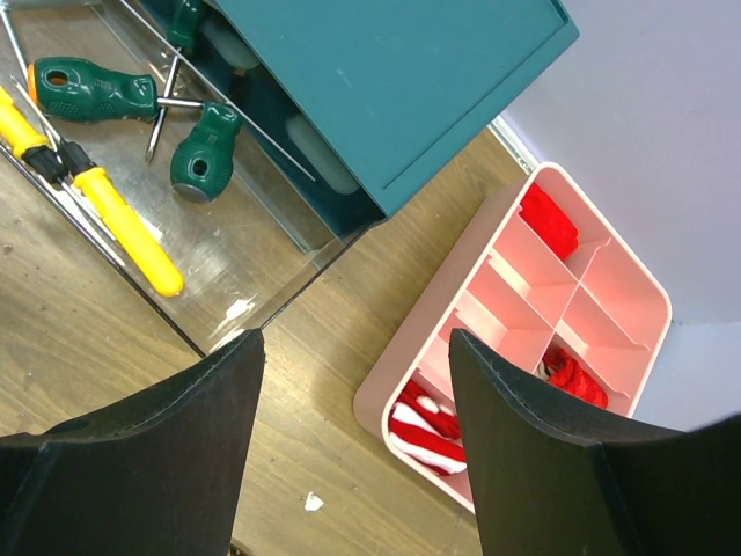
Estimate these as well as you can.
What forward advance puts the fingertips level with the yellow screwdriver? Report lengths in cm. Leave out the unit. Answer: 13.3
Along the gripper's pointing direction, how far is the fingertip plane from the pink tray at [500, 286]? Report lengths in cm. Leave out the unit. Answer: 18.8
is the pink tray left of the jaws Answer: No.
